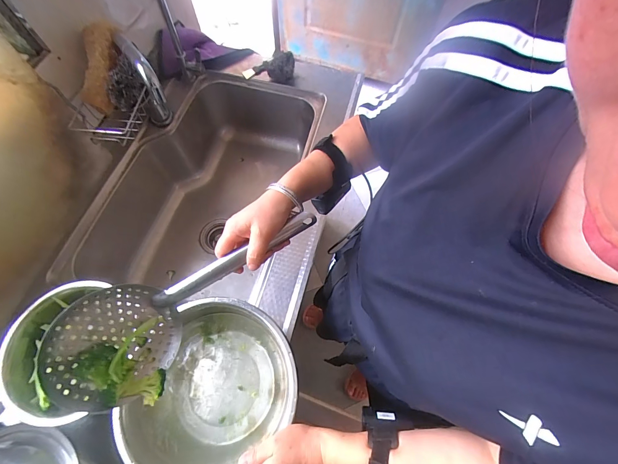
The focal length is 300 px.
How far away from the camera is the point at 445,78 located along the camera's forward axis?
0.236 m

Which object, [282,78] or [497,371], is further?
[282,78]

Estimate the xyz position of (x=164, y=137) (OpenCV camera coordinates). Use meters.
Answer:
(-0.364, -0.239, 0.758)

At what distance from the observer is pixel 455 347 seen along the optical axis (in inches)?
9.46

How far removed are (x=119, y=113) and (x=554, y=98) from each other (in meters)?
0.688

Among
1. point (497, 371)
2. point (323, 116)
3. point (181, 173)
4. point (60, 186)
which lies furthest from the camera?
point (181, 173)

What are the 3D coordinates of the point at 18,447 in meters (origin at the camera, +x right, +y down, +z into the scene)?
(-0.397, 0.294, 0.410)

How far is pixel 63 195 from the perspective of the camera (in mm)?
601

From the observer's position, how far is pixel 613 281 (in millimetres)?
170

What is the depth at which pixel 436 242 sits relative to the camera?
0.255 metres

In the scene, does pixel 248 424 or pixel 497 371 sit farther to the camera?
pixel 248 424

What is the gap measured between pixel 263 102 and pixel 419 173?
699 mm

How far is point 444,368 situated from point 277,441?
25.7cm

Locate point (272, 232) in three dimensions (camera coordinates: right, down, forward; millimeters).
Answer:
(-46, 0, 377)

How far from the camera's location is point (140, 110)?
0.608m

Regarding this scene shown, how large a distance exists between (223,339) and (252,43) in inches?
92.17

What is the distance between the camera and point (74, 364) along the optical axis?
33.4 cm

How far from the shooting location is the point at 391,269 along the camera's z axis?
278 mm

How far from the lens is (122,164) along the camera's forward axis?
71.0 cm

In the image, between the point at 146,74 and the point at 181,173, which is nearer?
the point at 146,74

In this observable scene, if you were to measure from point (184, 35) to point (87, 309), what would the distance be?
0.755 m

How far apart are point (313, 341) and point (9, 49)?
1173 millimetres

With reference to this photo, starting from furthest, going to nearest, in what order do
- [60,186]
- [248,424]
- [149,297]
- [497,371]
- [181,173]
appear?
1. [181,173]
2. [60,186]
3. [248,424]
4. [149,297]
5. [497,371]
